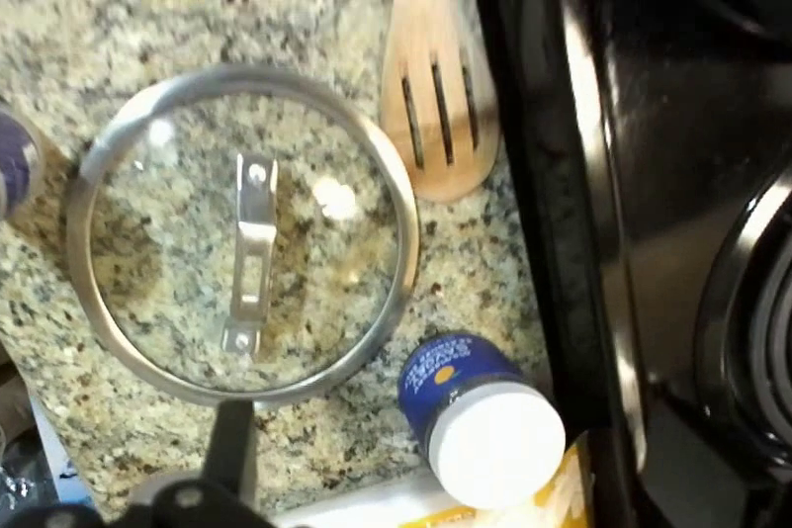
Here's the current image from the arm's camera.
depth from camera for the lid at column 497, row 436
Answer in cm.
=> 33.2 cm.
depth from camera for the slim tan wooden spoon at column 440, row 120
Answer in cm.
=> 34.7 cm.
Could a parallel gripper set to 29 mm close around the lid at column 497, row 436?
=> Nope.
